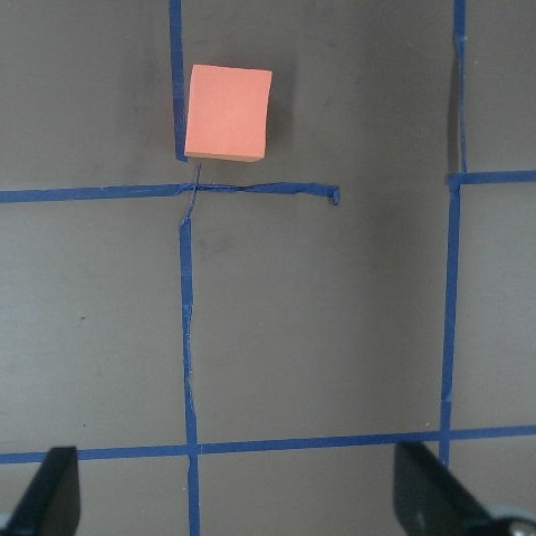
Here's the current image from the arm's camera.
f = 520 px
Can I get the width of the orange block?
5.6 centimeters wide.
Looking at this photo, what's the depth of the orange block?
Depth: 37.8 centimeters.
